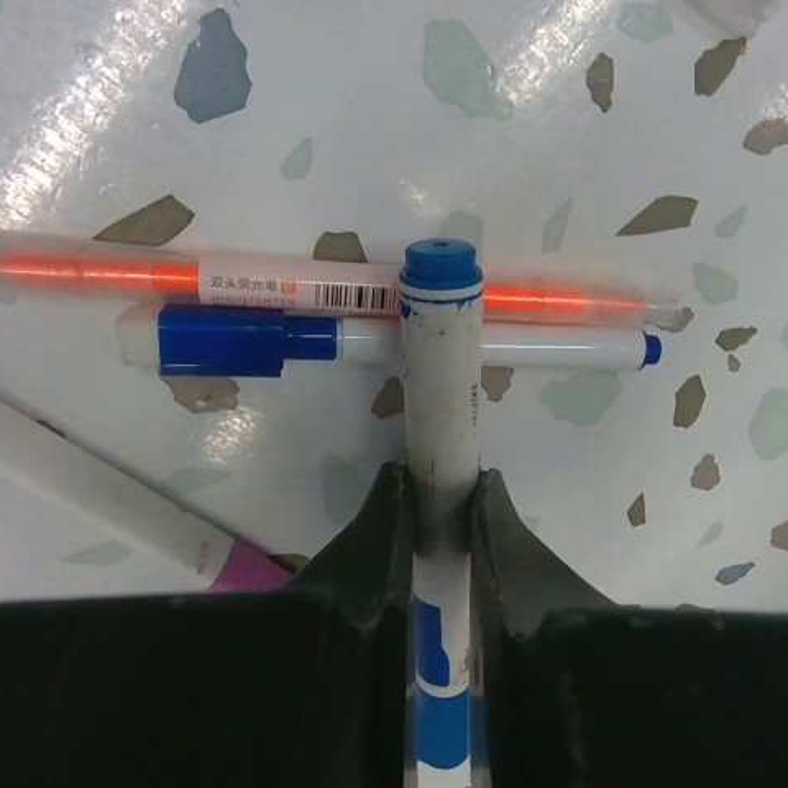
Q: Figure out the length of the blue cap at <204, 340>. Reply in plain English.
A: Approximately 3 cm.
